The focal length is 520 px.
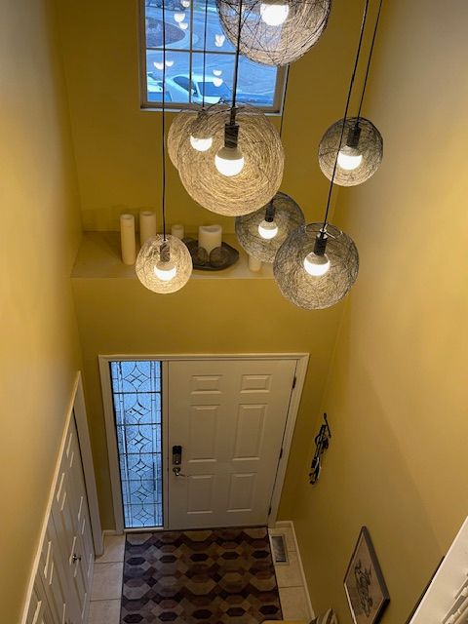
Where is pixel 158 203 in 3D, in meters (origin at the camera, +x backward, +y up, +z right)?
(-3.89, 0.81, -0.56)

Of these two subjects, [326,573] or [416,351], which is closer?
[416,351]

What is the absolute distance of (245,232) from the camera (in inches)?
87.0

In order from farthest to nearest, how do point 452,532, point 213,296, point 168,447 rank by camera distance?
point 168,447 > point 213,296 > point 452,532

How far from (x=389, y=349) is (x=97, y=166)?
2338mm

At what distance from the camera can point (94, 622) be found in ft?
14.2

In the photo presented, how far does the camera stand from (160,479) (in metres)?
4.82

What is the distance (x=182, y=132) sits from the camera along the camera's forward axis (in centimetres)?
198

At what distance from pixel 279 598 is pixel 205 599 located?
65 cm

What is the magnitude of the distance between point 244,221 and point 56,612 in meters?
2.69

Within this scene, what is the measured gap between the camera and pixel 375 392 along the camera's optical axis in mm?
3215

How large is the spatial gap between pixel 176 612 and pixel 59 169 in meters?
3.69

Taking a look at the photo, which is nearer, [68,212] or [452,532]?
[452,532]

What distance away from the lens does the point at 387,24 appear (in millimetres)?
3131

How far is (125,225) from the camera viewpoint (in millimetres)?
3557

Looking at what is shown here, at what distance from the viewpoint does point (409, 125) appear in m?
2.83

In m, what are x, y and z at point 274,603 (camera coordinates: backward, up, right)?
(-4.59, -2.55, 0.35)

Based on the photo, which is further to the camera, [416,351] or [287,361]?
[287,361]

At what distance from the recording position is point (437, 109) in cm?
257

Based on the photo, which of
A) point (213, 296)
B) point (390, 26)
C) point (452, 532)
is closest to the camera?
point (452, 532)

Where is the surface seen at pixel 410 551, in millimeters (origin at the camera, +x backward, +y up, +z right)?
(-2705, -1237, 914)

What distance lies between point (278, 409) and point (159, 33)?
2933 mm

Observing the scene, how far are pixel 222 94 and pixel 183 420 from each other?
2552mm
